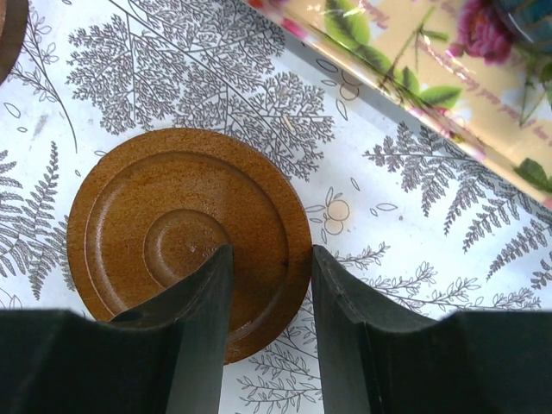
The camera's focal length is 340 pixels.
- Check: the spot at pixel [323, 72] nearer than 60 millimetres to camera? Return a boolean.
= False
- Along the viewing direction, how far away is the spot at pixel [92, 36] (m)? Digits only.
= 0.146
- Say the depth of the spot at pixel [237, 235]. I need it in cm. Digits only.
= 14.8
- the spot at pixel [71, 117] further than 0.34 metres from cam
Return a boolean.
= False
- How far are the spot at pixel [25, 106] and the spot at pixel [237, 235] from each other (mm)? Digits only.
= 113
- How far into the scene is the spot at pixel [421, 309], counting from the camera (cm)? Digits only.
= 16.2
